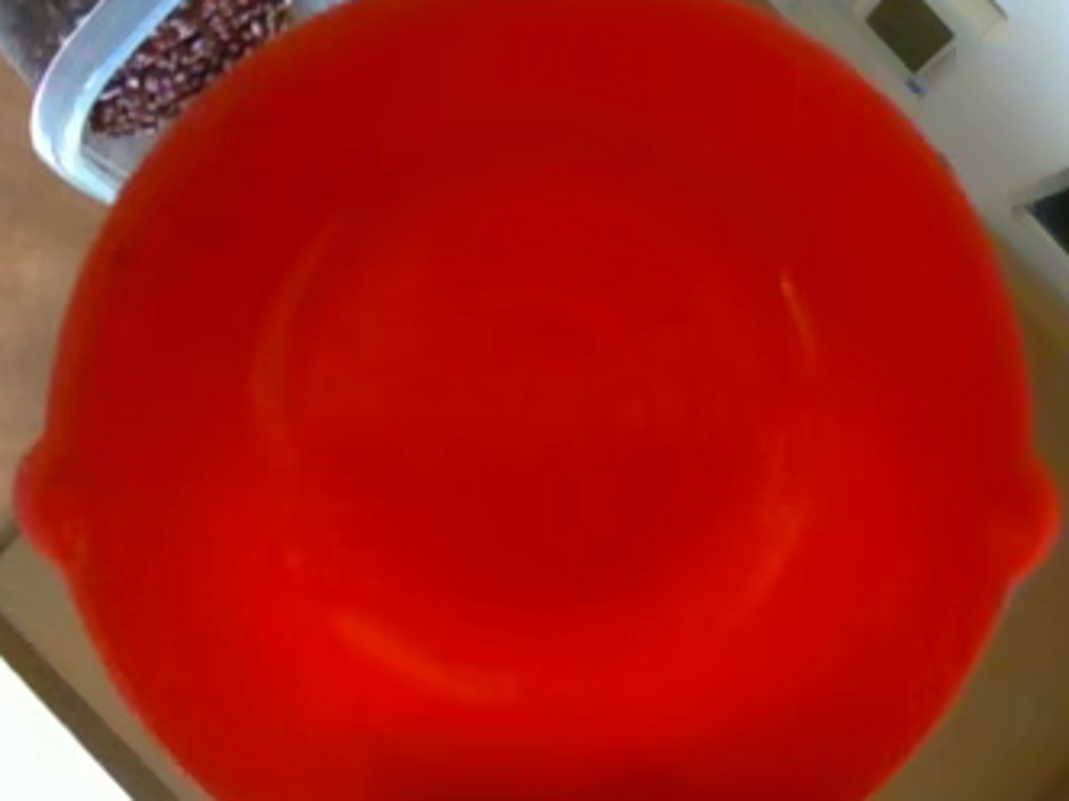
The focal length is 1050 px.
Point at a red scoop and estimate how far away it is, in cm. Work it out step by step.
Position in the image: (536, 506)
Edge pixels: (149, 163), (881, 783)
Size in pixels = √((881 − 149)² + (783 − 163)²) = 959 px
Actual size ≈ 6.2 cm
Distance from the camera = focal length × actual size ÷ size in pixels = 1050 × 6.2 ÷ 959 = 6.8 cm
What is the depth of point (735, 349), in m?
0.07
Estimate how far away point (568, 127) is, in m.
0.07
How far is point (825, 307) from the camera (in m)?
0.07
